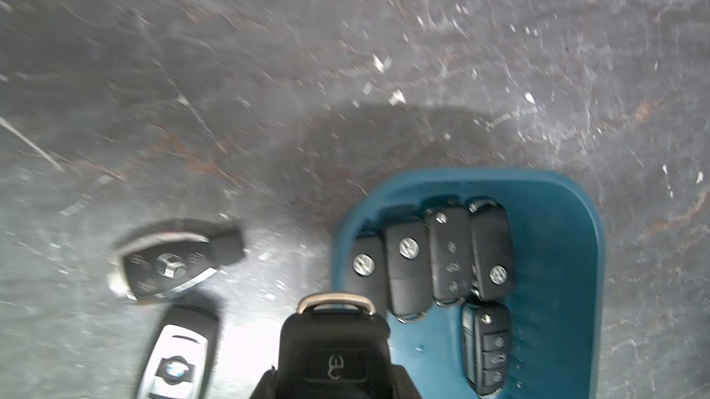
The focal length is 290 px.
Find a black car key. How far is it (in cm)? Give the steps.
Pixel: (486, 319)
Endpoints: (486, 303), (486, 396)
Size in the image = 396 - 303 = 93 px
True size ≈ 6.9 cm
Depth = focal length · true size / size in the image = 290 · 6.9 / 93 = 21.5 cm
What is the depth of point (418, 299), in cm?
19.9
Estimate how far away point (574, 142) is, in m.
0.240
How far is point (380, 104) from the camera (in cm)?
20.0
